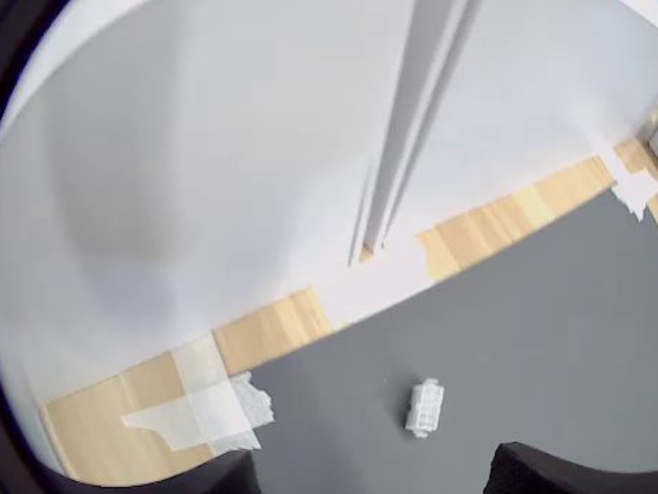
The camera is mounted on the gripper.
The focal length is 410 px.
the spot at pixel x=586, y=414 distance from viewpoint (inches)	7
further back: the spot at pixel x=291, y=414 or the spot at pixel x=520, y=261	spot at pixel x=520, y=261
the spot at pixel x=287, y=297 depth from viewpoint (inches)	9
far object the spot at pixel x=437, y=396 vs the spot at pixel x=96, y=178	spot at pixel x=437, y=396
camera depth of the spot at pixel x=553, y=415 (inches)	7
